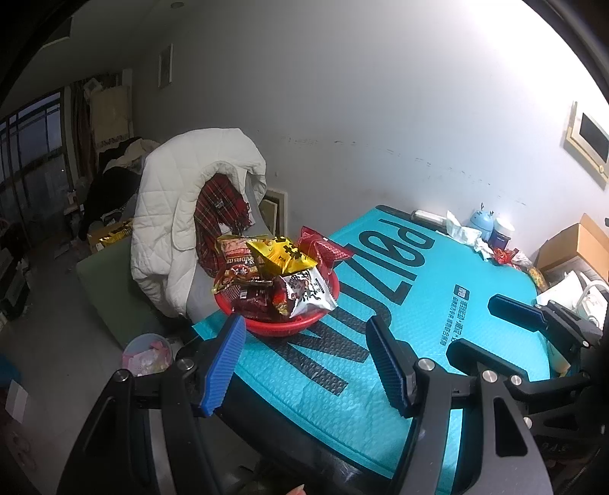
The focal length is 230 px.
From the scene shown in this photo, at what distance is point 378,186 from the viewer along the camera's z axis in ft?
2.53

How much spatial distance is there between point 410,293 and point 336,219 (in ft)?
1.95

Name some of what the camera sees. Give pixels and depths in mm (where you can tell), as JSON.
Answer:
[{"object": "box", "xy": [575, 243]}, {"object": "white jacket", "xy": [183, 228], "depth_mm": 685}, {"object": "teal mat", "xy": [438, 304], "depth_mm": 376}, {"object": "plaid scarf", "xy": [217, 213], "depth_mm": 823}, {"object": "red bowl", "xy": [282, 325], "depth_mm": 262}]

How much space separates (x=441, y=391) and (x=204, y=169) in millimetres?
823

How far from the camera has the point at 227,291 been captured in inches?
11.96

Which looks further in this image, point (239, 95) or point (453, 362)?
point (239, 95)

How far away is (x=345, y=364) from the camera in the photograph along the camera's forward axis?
28.3 cm

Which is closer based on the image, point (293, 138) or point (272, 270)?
point (272, 270)

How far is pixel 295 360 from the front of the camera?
0.935 ft

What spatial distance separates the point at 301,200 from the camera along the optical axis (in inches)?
40.12

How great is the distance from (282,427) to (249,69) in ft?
4.19

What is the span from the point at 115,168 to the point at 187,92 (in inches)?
37.29

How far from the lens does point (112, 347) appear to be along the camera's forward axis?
0.87 metres

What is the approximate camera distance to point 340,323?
34.2cm

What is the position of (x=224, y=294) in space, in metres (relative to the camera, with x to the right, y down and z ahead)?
(-0.107, 0.049, 0.301)

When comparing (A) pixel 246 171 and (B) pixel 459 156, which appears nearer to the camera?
(B) pixel 459 156

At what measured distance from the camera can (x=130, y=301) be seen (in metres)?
0.81

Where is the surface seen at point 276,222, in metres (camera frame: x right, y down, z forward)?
(-0.132, -0.173, 1.142)
